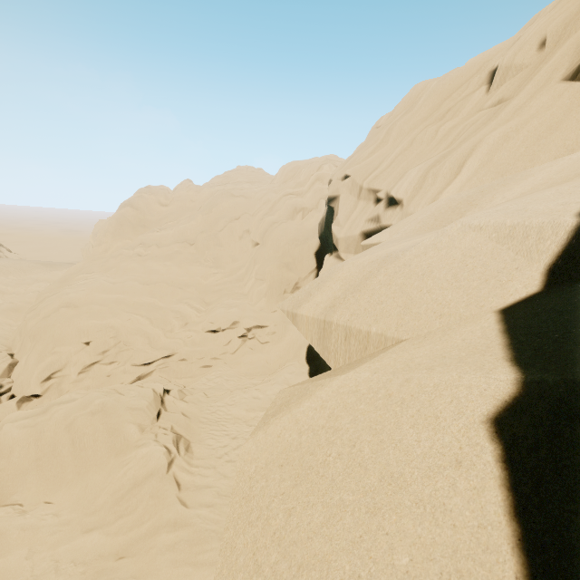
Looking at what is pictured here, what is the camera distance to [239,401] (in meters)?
15.9

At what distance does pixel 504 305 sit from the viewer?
152 centimetres

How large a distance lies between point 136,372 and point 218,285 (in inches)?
321

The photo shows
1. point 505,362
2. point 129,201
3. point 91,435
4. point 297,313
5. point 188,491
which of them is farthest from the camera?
point 129,201

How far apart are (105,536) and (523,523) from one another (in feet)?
48.1

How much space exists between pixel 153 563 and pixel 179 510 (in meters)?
1.46

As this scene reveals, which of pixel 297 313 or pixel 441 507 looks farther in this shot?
pixel 297 313

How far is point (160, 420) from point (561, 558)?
1510cm

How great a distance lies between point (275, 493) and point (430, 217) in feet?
9.47

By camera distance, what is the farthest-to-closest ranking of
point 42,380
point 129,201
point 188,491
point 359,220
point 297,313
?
point 129,201 > point 42,380 > point 188,491 > point 359,220 > point 297,313

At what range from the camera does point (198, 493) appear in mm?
10859

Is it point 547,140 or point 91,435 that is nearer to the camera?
point 547,140

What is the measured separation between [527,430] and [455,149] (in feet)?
24.0

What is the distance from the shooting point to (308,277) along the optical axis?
2105 centimetres

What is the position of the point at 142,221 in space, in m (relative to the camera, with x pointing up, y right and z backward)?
(6.06, -13.04, -25.69)

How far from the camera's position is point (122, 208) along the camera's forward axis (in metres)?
25.5

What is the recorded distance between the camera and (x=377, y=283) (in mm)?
2180

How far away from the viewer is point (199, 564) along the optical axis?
9164mm

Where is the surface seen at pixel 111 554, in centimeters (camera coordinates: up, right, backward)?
(-916, -621, -1005)

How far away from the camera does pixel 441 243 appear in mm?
2064

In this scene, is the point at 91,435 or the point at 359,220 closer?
the point at 359,220

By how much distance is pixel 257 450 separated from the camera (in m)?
1.61

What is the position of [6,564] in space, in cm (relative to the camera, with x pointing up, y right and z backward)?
(-945, -976, -999)
